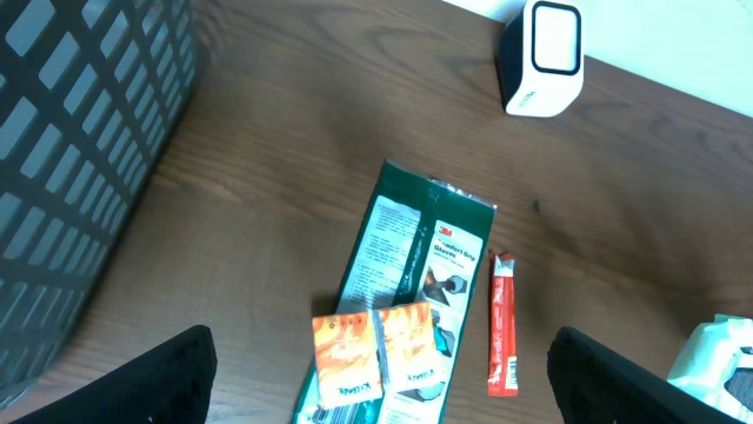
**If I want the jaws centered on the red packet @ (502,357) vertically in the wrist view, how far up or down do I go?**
0.239 m down

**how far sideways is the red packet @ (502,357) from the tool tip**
0.129 m right

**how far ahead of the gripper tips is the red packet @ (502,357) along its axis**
0.221 m

